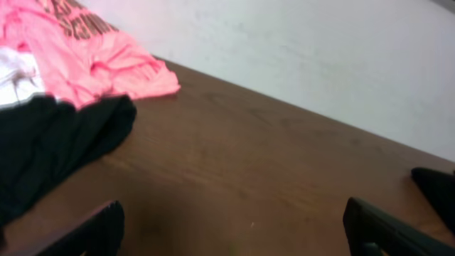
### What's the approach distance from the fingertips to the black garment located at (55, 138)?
Around 16.9 cm

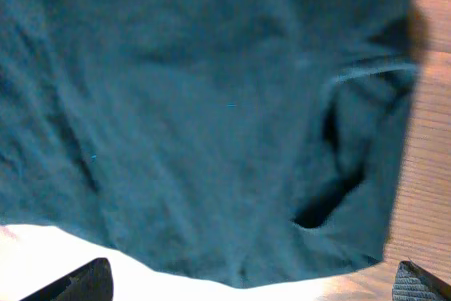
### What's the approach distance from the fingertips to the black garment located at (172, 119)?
Around 14.5 cm

